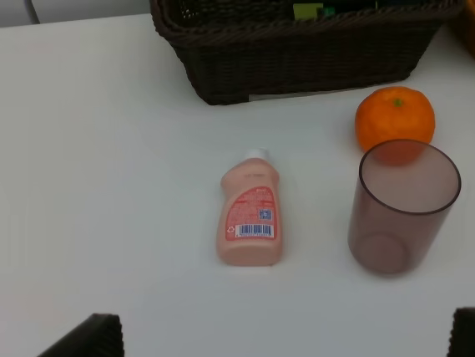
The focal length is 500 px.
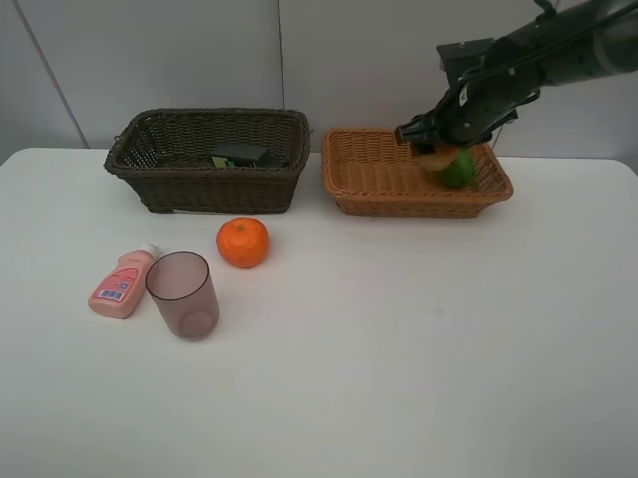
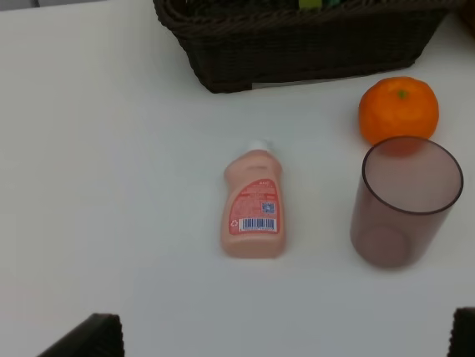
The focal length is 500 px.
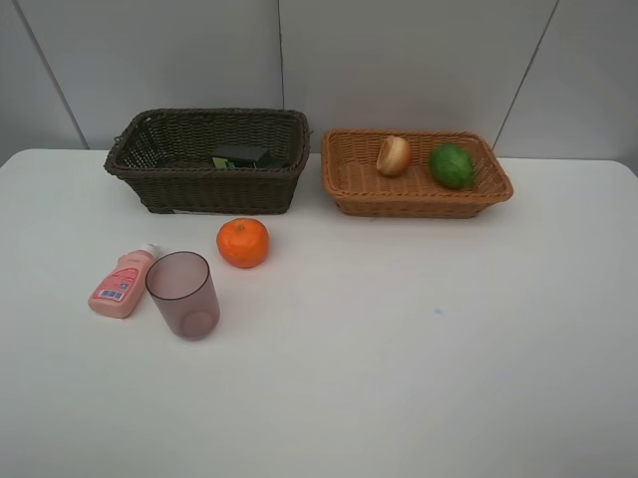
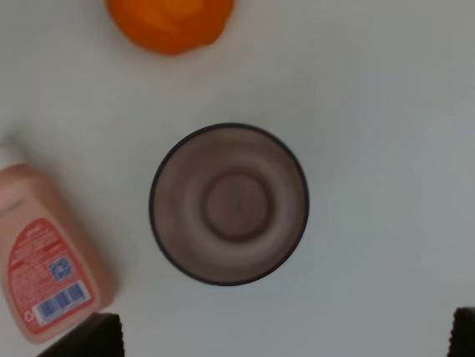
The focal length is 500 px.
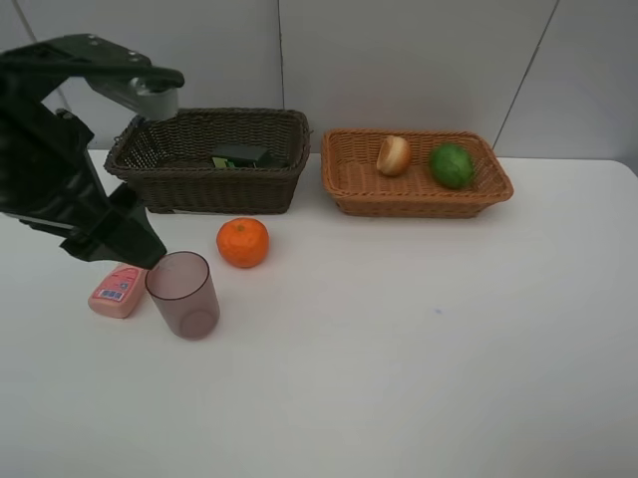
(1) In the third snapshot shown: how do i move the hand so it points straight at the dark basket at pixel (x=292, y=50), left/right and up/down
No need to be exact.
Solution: 2 cm right, 2 cm up
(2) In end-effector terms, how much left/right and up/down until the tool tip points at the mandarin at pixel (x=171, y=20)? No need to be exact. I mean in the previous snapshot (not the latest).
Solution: 5 cm left, 6 cm up
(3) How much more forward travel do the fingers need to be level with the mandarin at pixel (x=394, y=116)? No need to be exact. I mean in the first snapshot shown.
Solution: 35 cm
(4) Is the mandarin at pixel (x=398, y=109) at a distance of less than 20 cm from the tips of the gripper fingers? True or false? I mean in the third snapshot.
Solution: False
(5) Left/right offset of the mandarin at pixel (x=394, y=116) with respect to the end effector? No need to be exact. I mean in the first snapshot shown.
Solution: 11 cm right
